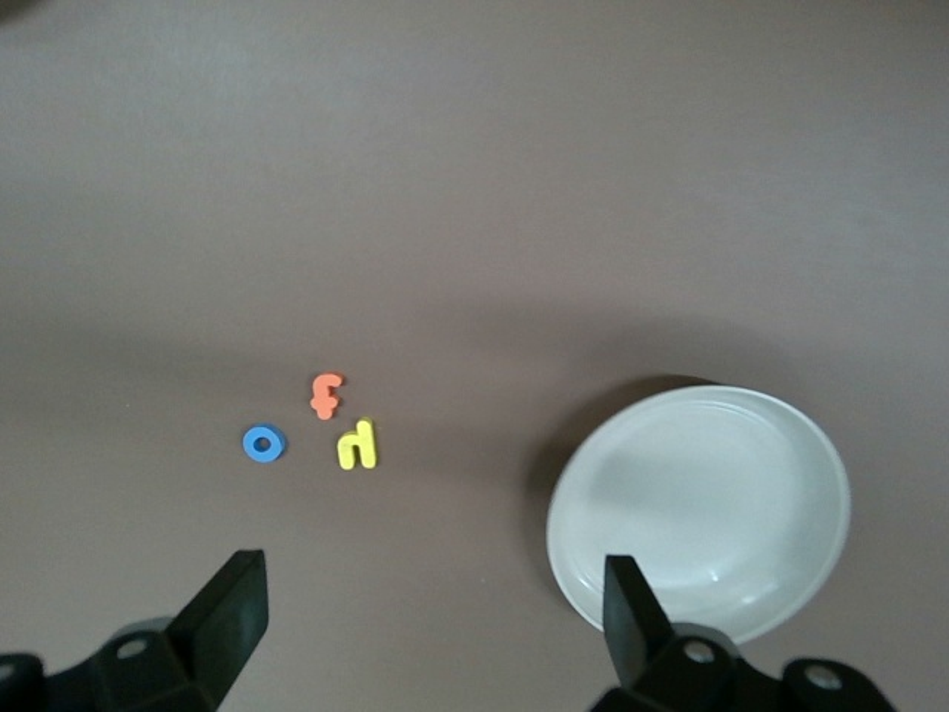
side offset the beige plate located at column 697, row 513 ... right 0.164 meters
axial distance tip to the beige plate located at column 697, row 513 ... 0.221 meters
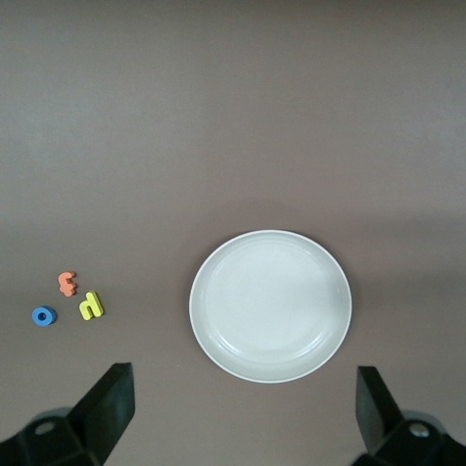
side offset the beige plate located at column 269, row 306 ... right 0.009 meters
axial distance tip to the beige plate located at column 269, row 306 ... 0.312 meters
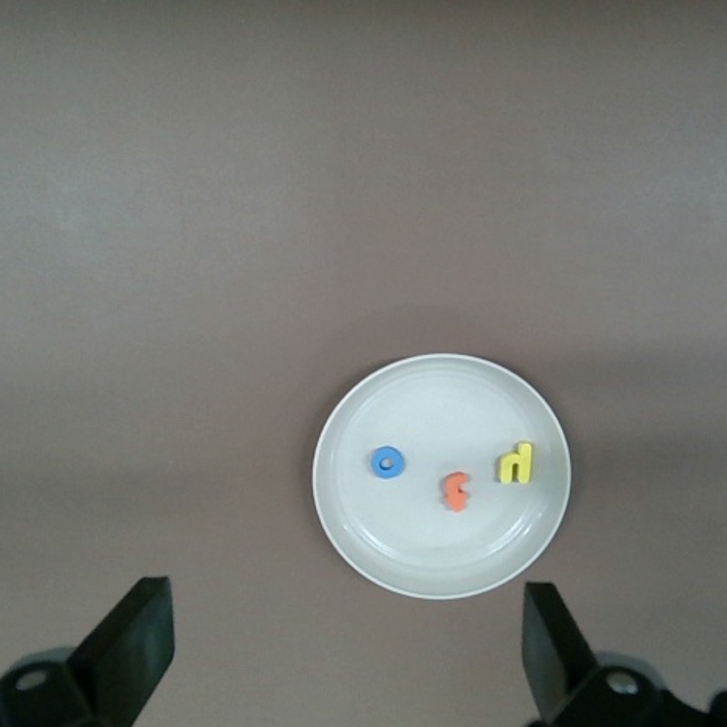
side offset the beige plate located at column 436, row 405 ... right 0.048 meters
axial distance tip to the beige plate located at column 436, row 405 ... 0.309 meters
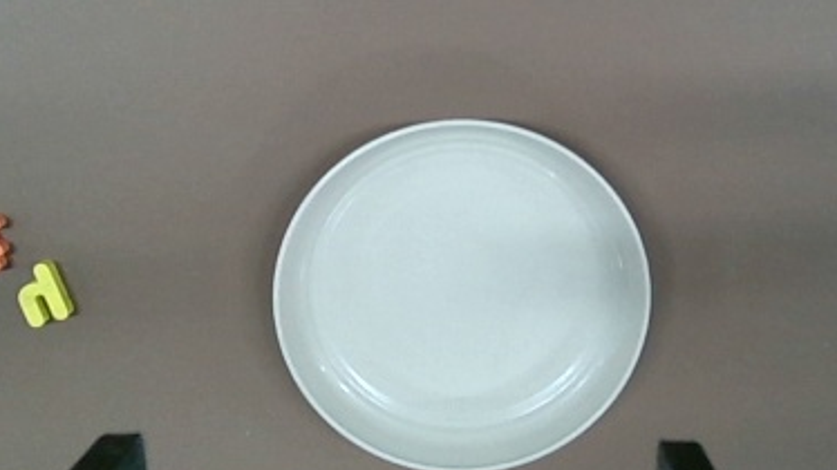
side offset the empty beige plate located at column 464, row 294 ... right 0.012 meters
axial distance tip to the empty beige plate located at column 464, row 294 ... 0.306 meters
